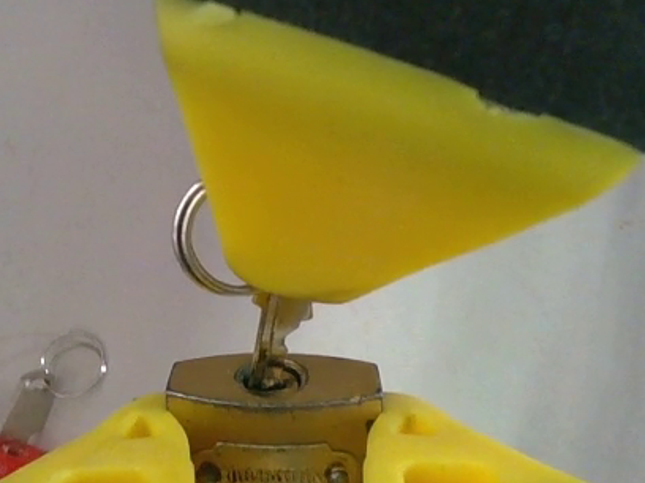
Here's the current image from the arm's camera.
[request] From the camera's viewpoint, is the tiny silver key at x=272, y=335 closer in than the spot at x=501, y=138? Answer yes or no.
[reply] no
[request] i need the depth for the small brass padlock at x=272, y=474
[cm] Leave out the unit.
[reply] 8.3
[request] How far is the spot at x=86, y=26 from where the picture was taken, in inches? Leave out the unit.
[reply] 9.4
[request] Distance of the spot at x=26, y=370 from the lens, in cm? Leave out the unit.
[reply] 21.5
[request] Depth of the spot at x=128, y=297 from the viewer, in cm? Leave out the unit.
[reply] 21.3
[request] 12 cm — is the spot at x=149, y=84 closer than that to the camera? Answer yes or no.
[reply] no
